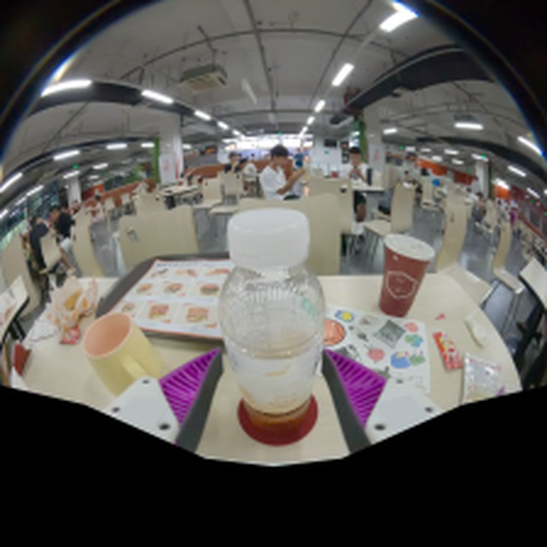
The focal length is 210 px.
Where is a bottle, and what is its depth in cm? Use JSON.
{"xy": [272, 308], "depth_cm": 10.3}
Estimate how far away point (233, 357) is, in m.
0.126
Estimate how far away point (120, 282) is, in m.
0.417
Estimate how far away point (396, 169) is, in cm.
506.9
